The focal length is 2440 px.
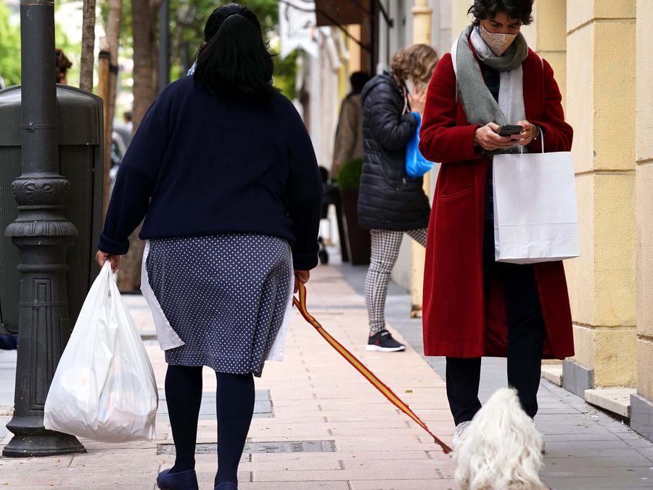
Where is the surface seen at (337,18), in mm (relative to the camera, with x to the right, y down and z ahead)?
(136, -2937, 31623)

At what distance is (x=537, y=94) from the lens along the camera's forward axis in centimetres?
888

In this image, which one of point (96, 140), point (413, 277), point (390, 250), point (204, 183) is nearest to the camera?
point (204, 183)

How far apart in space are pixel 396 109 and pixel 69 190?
17.0 ft

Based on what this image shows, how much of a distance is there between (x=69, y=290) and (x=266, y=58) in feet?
10.0

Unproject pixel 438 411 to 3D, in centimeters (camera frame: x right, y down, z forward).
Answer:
(54, 80, 1175)

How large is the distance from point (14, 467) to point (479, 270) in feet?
7.52

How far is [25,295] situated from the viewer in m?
10.2

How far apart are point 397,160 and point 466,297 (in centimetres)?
731

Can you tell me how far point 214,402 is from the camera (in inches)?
495

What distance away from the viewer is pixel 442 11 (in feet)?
68.9

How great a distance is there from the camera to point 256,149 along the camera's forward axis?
809 centimetres

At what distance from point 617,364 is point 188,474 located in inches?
154

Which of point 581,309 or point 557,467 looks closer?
point 557,467

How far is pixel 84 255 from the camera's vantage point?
11.1 meters

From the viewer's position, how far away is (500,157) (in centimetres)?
852

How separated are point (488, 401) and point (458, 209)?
1.29 m

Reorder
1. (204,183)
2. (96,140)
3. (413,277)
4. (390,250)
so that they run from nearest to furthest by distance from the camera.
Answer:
(204,183)
(96,140)
(390,250)
(413,277)

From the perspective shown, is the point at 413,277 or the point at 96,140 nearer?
the point at 96,140

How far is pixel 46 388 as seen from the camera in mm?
10293

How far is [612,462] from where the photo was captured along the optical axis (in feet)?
31.0

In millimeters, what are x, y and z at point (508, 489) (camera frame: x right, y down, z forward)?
(538, 724, 7222)

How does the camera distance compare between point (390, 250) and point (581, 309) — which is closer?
point (581, 309)
